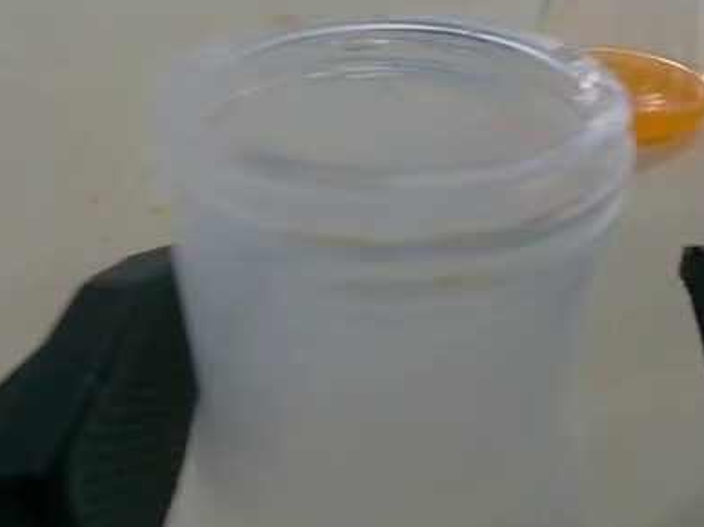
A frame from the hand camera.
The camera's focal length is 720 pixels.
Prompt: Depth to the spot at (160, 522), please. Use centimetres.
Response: 7.7 centimetres

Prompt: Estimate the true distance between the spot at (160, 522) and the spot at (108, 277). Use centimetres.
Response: 2.6 centimetres

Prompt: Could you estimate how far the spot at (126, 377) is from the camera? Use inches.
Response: 2.7 inches

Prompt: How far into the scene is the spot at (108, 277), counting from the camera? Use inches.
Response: 3.0 inches

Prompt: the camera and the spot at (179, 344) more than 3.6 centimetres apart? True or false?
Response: True

